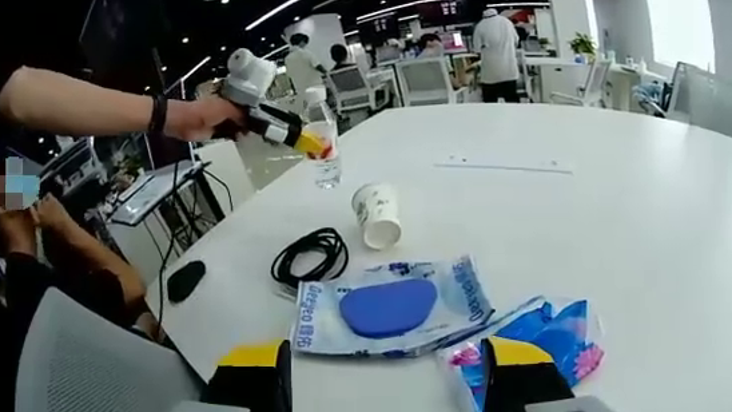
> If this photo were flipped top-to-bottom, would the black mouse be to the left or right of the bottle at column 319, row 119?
left
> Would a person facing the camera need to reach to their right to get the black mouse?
yes
